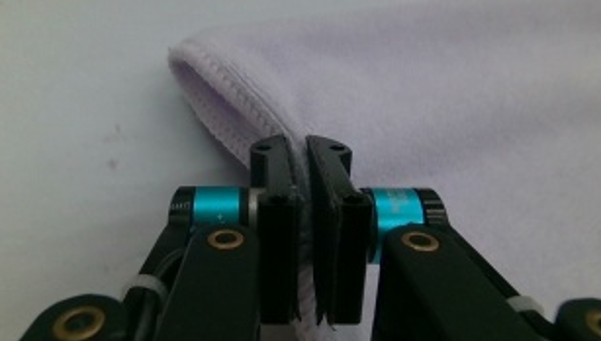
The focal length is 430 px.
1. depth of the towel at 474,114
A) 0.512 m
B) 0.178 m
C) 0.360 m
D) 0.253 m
B
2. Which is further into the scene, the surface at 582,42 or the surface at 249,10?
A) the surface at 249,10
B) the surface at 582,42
B
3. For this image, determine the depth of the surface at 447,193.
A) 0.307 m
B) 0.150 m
B
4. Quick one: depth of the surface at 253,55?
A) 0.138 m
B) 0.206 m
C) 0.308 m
A
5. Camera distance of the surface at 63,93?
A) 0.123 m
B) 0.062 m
A
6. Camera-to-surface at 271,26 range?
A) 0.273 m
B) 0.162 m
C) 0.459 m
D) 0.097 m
B
